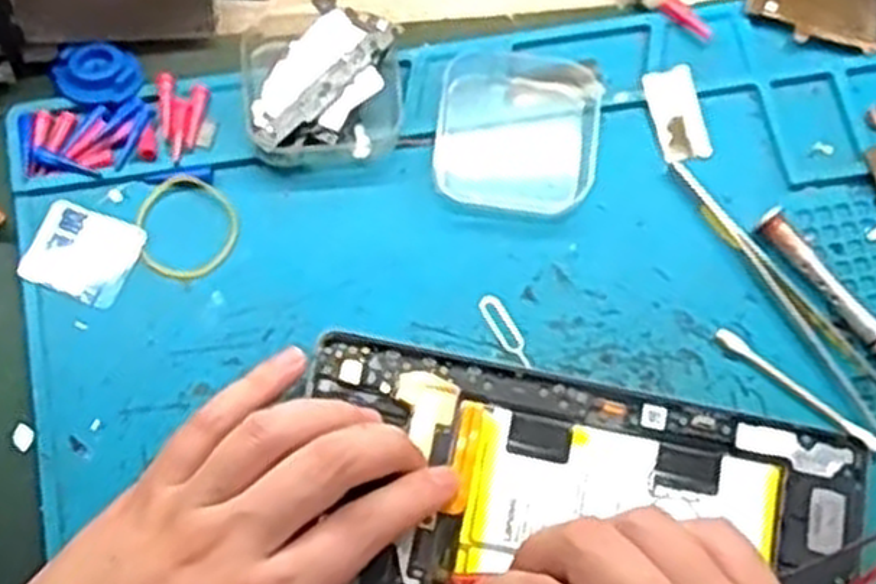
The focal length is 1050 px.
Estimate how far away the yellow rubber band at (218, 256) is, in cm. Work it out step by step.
Edge pixels: (187, 174), (187, 283)
Physical size ≈ 4.4 cm
Size in pixels = 283 − 174 = 109 px
Depth = focal length × physical size / size in pixels = 1050 × 4.4 / 109 = 42.4 cm
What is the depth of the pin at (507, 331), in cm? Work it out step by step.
Edge pixels: (484, 295), (529, 367)
Physical size ≈ 3.3 cm
Size in pixels = √((529 − 484)² + (367 − 295)²) = 85 px
Depth = focal length × physical size / size in pixels = 1050 × 3.3 / 85 = 40.8 cm
